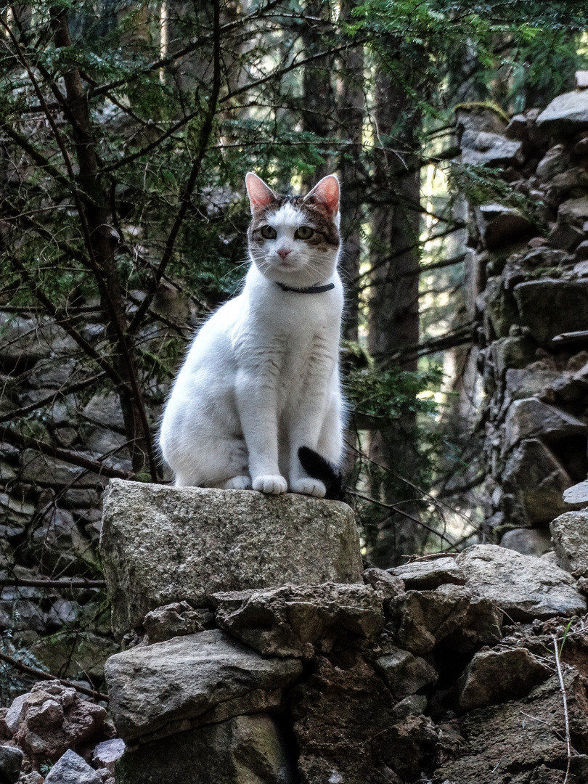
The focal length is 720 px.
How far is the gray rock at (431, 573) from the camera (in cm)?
260.5
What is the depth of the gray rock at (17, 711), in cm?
275.0
